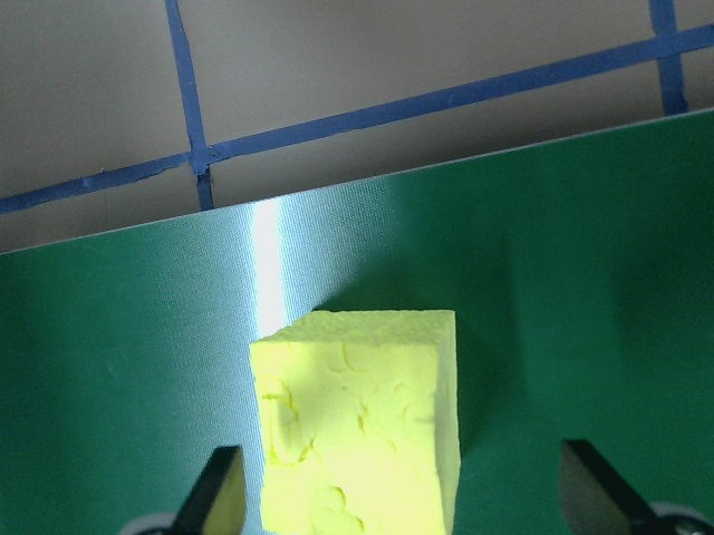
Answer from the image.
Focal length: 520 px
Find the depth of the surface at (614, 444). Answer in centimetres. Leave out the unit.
19.2
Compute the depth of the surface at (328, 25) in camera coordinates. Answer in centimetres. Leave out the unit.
27.2
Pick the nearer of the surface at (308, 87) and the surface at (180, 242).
surface at (180, 242)
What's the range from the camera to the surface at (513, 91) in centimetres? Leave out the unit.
25.4
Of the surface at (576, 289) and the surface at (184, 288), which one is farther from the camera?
surface at (184, 288)
